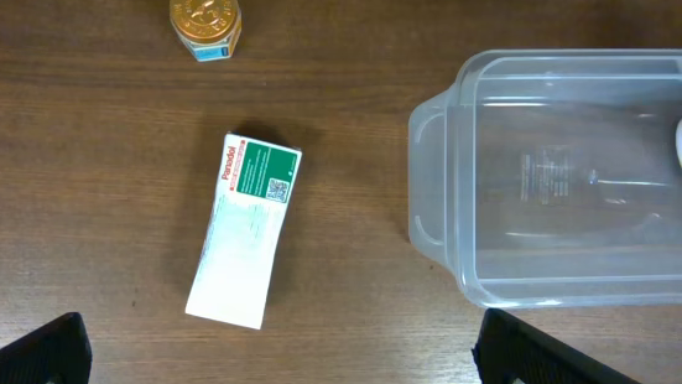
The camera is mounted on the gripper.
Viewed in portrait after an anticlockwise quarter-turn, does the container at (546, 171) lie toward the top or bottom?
top
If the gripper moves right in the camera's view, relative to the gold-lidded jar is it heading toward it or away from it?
away from it
